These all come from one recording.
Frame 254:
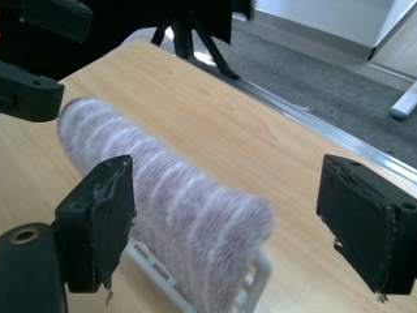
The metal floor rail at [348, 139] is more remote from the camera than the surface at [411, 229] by 110 cm.
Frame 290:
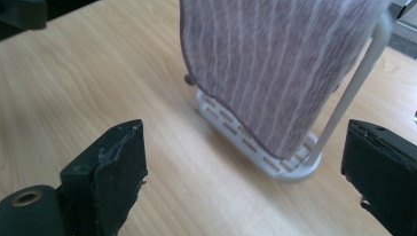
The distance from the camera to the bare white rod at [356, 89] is 15 cm.
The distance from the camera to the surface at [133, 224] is 25 cm.
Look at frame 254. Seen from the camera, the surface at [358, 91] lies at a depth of 133 cm.
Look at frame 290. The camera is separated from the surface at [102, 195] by 7 cm.
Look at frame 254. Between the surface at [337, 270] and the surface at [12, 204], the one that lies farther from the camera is the surface at [12, 204].
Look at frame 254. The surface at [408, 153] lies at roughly 112 cm from the camera.
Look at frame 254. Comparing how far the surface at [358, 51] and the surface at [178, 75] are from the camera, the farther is the surface at [358, 51].
